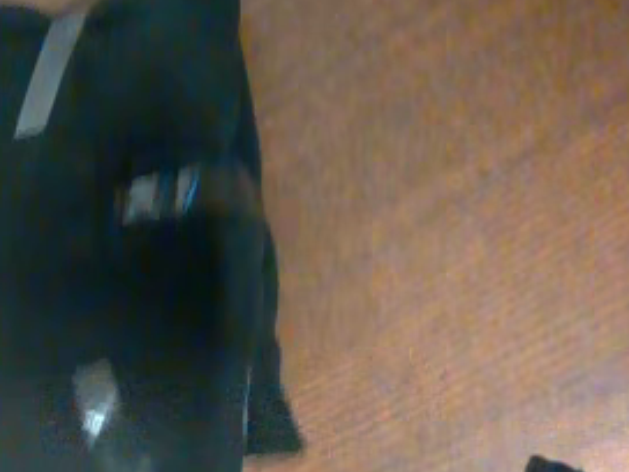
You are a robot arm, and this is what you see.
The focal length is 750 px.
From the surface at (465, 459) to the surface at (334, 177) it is 0.102m.
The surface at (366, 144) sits 0.273m from the camera.
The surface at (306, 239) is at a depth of 0.270m.
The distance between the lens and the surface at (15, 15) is 0.256m.
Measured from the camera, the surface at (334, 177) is 0.272m away.
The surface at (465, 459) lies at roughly 0.255m from the camera.
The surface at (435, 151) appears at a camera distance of 0.271m.
